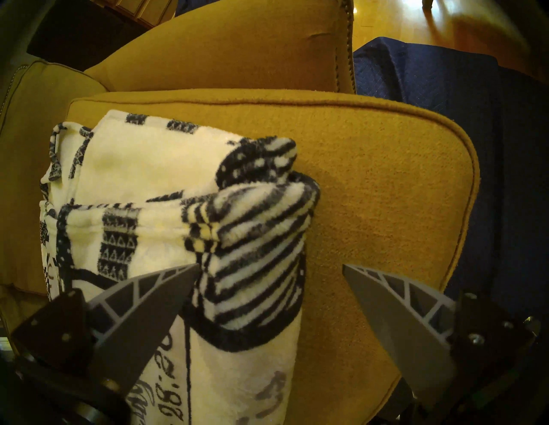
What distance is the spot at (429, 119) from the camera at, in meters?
Approximately 0.141 m.
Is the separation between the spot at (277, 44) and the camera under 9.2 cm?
no
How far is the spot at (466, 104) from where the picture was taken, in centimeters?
Roughly 56.5 cm.
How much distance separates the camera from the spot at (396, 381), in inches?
6.2 in.
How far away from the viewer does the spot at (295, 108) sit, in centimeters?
17.4 cm or so.
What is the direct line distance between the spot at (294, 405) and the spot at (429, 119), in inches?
My estimate is 10.1 in.
